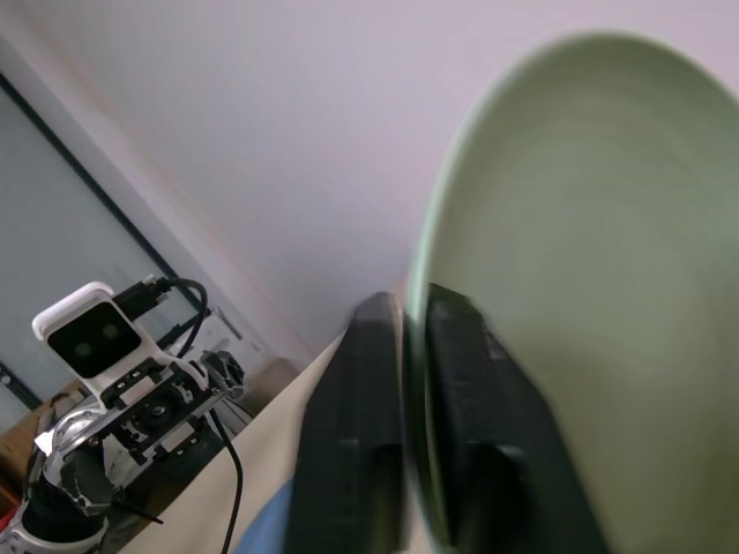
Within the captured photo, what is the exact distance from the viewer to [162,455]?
0.881 ft

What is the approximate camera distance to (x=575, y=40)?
112 mm

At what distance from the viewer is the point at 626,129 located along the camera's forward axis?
0.451 ft

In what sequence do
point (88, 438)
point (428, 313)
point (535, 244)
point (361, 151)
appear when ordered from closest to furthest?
point (428, 313) < point (535, 244) < point (88, 438) < point (361, 151)

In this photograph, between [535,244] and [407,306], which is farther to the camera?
[535,244]

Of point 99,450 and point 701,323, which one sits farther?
point 99,450

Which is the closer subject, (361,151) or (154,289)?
(154,289)

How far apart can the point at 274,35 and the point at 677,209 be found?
859 mm

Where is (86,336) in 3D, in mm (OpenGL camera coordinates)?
(-164, -35, -266)

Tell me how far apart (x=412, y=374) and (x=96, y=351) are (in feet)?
0.848

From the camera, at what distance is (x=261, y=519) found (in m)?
0.435

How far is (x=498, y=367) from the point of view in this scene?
0.068m

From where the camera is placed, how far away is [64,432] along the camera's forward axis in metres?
0.322

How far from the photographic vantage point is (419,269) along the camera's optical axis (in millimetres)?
85

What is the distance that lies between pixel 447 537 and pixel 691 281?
0.431 ft

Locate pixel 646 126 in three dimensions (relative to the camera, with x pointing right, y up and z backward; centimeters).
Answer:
(8.8, 4.7, -14.0)

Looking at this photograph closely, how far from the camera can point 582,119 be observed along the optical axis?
0.127 meters

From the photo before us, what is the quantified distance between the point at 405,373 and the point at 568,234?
0.080 m

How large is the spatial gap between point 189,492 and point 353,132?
0.682 metres

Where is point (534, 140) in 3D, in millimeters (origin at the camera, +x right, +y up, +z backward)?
(44, 36, -118)

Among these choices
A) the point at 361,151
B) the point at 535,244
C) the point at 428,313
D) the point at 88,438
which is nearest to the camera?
the point at 428,313

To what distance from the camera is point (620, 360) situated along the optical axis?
136 mm
